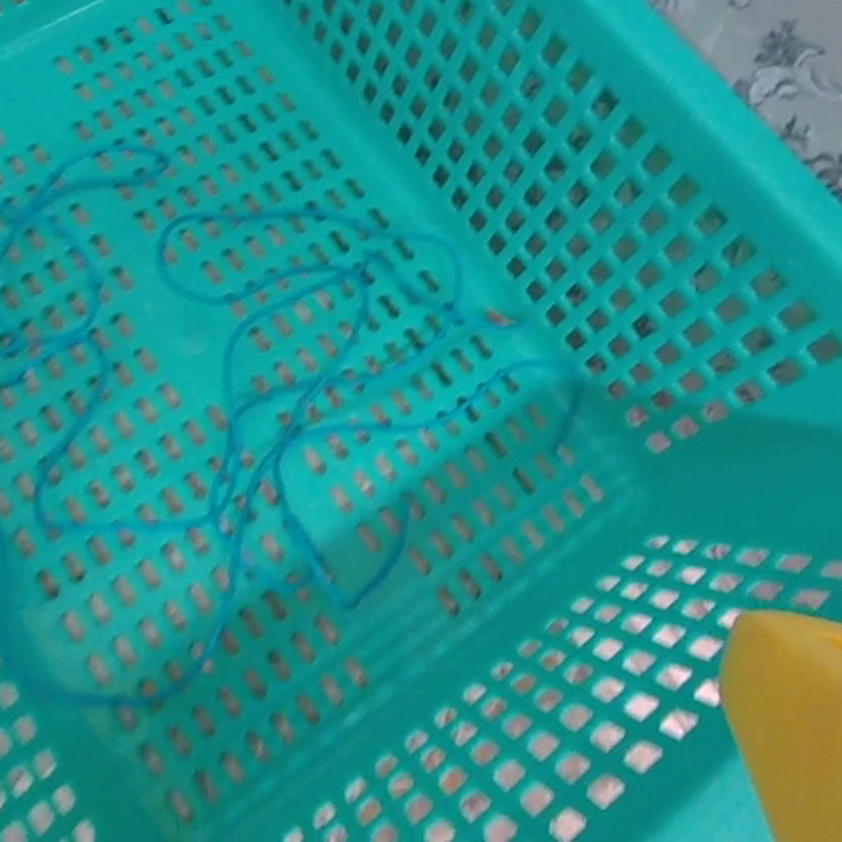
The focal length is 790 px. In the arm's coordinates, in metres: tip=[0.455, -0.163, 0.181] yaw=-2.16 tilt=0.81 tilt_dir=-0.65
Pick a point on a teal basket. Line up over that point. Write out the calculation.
Teal basket: at (407, 51)
Spot straight below the gripper: (302, 663)
Error right in the image: about 0.036 m
Error up in the image: about 0.191 m
Image right, in the arm's axes = (cos(yaw), sin(yaw)) = (cos(-2.16), sin(-2.16)) = (-0.556, -0.831)
Image up, in the arm's axes = (-sin(yaw), cos(yaw)) = (0.831, -0.556)
Move = error right * image right + error up * image up = 0.036 * (-0.556, -0.831) + 0.191 * (0.831, -0.556) = (0.139, -0.136) m
New position = tip + move = (0.455, -0.163) + (0.139, -0.136) = (0.594, -0.299) m
Length of the move = sqrt(0.139^2 + (-0.136)^2) = 0.194 m
Lined up to begin with (within 0.02 m)? 0.194 >= 0.02, so no
